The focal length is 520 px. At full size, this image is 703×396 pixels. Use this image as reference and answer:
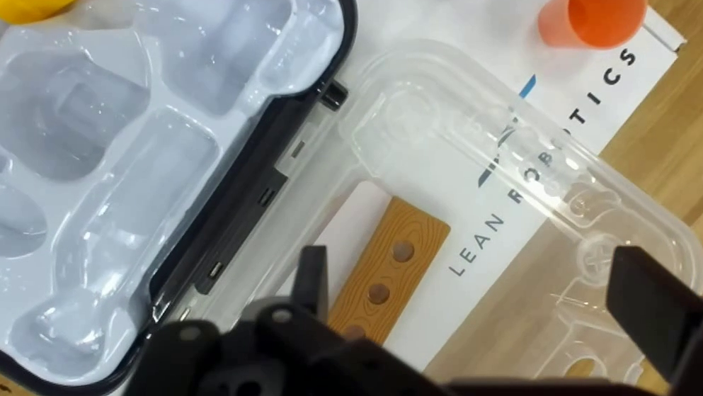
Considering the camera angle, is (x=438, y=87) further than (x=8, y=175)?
Yes

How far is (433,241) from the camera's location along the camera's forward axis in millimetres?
309

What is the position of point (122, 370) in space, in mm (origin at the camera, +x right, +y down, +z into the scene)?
(-123, 93, 285)

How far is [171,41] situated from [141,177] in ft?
0.237

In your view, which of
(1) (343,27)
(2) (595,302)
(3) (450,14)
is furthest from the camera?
(2) (595,302)

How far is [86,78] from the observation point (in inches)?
11.39

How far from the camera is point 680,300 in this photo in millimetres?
123

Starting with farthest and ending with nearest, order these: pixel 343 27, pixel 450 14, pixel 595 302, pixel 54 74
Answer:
pixel 595 302
pixel 450 14
pixel 54 74
pixel 343 27

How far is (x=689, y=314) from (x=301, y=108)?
0.194 meters

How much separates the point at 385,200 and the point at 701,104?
0.307m

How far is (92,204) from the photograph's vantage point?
27.2 cm

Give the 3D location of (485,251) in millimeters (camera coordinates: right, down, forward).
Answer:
(85, 34, 325)

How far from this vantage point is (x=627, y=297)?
145 mm

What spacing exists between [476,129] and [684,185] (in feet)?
0.807

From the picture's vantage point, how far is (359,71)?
0.305 metres

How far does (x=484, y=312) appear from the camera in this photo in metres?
0.334

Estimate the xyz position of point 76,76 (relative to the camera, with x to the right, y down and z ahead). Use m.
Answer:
(-0.148, -0.066, 0.288)

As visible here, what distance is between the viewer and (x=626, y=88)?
30.7cm

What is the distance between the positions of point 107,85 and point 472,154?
0.210m

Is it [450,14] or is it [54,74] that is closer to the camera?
[54,74]

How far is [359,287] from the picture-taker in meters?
0.314

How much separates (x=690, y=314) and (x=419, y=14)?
0.234 m

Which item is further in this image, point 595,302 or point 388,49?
point 595,302
